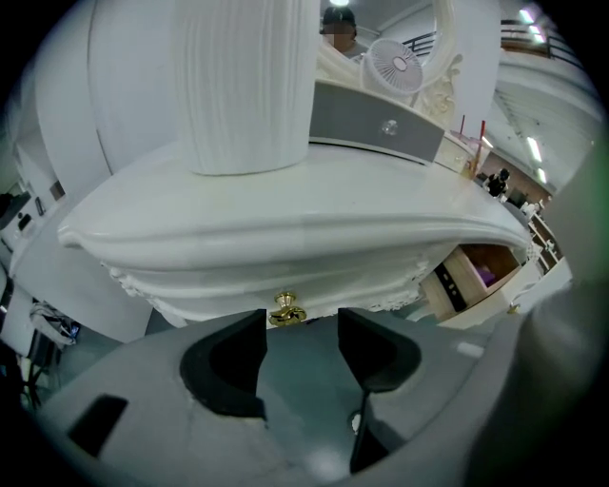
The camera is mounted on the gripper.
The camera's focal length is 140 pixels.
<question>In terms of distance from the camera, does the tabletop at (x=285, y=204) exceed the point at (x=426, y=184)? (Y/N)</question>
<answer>N</answer>
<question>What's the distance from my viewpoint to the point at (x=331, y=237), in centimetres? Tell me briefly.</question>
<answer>Roughly 6.2 cm from the viewpoint.</answer>
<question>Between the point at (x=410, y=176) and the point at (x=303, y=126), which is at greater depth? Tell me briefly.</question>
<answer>The point at (x=410, y=176) is more distant.</answer>
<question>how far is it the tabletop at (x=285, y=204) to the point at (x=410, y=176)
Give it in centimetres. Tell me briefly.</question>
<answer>My estimate is 15.2 cm.</answer>
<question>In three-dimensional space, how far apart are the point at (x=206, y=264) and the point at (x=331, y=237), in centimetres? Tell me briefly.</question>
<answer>I get 6.7 cm.</answer>
